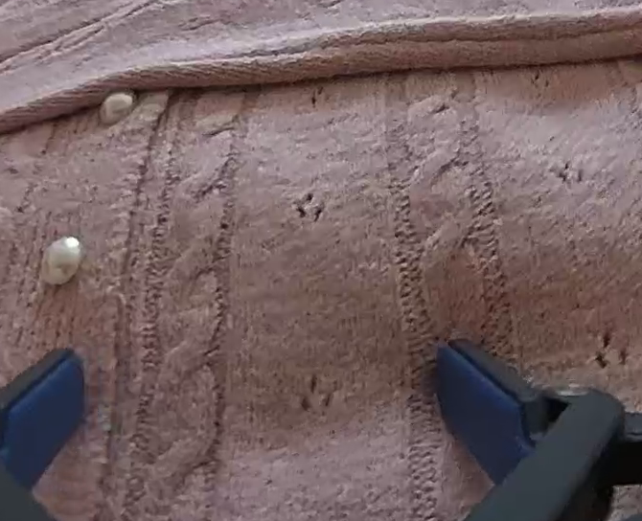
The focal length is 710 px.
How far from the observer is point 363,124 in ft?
0.646

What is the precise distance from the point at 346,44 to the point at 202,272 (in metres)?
0.090

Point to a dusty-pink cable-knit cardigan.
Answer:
[348,213]

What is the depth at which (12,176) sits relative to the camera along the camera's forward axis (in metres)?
0.215

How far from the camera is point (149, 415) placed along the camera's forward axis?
6.08 inches

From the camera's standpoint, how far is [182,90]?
0.746ft

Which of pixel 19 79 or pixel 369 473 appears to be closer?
pixel 369 473

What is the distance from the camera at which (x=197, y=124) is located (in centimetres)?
21.1

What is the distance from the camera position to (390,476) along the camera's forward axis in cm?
13.7

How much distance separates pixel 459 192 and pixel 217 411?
78 millimetres

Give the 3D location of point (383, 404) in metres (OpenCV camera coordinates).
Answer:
(0.013, 0.030, 0.146)

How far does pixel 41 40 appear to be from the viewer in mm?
285

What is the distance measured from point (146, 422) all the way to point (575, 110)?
139mm

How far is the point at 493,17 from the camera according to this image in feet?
0.692

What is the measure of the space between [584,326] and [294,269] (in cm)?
6.8

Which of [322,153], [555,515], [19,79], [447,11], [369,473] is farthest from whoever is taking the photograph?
[19,79]

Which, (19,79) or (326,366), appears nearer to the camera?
(326,366)

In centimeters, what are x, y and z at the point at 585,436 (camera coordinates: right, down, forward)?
(3.4, 2.3, 8.4)
